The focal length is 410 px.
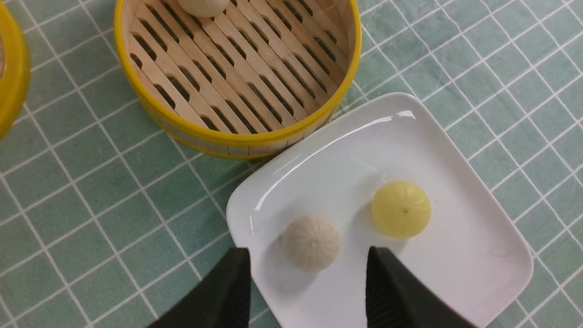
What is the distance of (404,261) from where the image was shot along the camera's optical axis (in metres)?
0.402

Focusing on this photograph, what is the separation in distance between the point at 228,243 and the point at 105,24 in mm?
258

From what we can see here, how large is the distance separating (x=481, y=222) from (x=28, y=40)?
0.491 metres

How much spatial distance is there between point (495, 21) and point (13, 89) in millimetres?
514

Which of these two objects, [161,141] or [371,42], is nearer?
[161,141]

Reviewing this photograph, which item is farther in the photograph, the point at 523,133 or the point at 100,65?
the point at 523,133

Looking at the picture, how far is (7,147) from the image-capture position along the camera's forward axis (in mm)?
387

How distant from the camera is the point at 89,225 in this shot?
1.248ft

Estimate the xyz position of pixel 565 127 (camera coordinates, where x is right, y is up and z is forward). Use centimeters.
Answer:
(30.2, 4.6, 46.1)

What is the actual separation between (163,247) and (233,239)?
7.0 cm

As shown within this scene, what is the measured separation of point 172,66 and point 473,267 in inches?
13.93

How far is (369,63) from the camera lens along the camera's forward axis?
0.451m

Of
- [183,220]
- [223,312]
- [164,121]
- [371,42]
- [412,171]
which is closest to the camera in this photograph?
[223,312]

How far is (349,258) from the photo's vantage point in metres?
0.395

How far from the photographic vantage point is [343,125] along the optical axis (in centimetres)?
41.4

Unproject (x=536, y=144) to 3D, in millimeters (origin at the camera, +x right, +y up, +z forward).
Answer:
(264, 27, 452)

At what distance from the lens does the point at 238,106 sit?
395 mm

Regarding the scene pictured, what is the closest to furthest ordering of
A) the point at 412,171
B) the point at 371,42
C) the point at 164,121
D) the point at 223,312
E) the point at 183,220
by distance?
1. the point at 223,312
2. the point at 164,121
3. the point at 183,220
4. the point at 412,171
5. the point at 371,42

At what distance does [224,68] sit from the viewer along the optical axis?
40.2 cm

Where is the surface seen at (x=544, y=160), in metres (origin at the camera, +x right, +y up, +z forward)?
(0.271, 0.010, 0.449)

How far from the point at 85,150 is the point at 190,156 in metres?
0.098

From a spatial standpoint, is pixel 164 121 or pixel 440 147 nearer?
pixel 164 121

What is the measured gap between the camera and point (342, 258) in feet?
1.293
